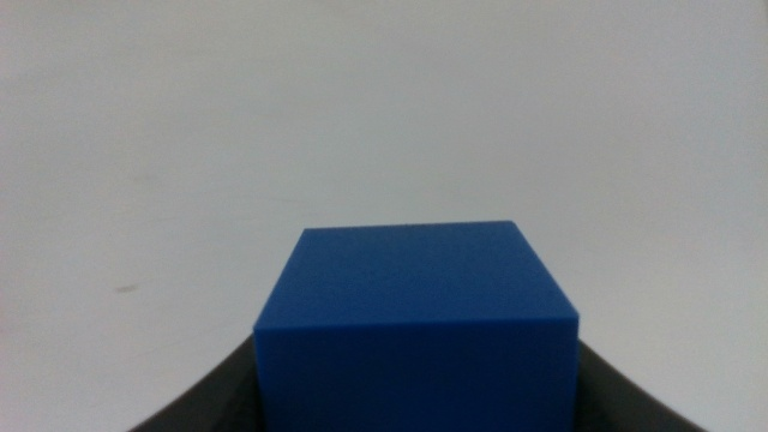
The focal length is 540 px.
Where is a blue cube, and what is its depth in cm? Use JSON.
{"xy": [414, 324], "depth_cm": 9.1}
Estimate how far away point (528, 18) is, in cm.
28.7
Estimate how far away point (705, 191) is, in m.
0.292
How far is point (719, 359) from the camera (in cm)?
29.7
